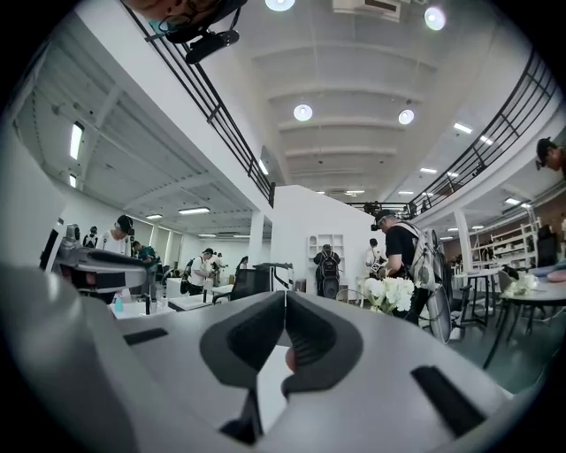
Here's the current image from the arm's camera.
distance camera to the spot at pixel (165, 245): 19 feet
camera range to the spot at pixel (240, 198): 9 feet
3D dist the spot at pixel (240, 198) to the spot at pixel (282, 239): 6 feet
